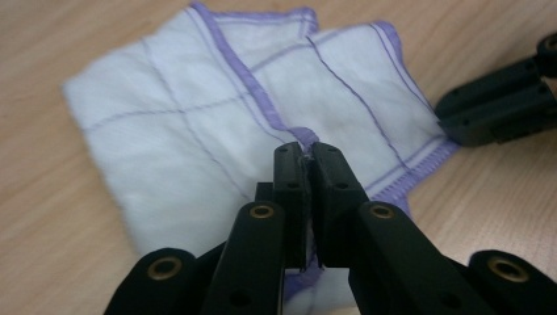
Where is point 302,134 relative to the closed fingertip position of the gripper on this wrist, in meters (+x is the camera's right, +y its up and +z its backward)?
(0.002, 0.019, -0.028)

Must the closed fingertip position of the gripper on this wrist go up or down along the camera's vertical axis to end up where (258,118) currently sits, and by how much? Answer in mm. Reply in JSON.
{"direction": "up", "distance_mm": 27}

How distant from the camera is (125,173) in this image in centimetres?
11.5

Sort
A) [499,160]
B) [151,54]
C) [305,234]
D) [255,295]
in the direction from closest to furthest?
[255,295]
[305,234]
[499,160]
[151,54]

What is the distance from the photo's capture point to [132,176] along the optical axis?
0.378 feet

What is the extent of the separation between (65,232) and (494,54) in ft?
0.841

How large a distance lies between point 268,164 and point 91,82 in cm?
9.8

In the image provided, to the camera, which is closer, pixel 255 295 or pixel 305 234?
pixel 255 295

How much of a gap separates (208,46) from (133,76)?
4.6 centimetres

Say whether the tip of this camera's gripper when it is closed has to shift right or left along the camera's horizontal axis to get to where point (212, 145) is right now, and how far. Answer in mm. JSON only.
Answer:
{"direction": "left", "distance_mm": 40}

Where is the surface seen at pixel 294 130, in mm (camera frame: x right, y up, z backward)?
(8, 14, -143)

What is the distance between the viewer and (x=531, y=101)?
0.110 m

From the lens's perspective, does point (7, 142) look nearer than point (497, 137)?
No

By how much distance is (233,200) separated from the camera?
0.118 metres

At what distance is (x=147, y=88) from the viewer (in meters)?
0.144

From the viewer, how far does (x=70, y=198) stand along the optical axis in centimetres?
14.7

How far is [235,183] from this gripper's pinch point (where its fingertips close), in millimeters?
30

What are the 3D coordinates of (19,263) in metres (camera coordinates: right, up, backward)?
(-0.122, -0.050, -0.133)

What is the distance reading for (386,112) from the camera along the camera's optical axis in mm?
148

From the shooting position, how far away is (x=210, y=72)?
0.160 metres

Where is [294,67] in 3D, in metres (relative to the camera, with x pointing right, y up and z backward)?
(0.009, 0.051, -0.160)

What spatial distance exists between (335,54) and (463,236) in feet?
0.364

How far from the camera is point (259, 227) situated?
0.067 metres

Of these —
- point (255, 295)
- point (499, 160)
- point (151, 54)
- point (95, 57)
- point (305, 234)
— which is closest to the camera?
point (255, 295)

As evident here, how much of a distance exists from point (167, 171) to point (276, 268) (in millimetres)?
81

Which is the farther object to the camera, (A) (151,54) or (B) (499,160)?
(A) (151,54)
